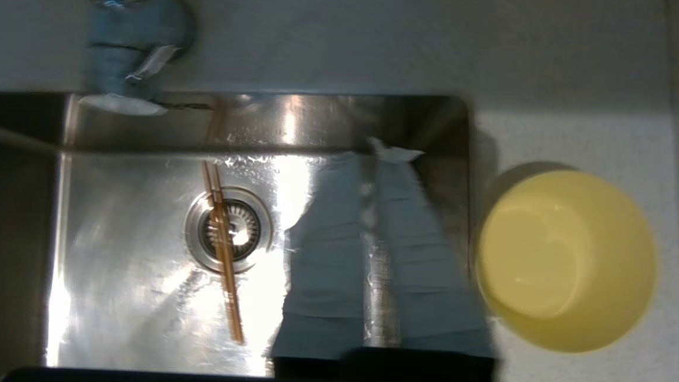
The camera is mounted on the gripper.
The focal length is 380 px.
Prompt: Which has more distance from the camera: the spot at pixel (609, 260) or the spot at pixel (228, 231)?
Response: spot at pixel (228, 231)

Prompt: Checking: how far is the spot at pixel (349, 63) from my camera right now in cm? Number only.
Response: 32.2

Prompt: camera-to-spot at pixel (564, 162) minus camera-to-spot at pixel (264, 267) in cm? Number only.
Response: -19.9

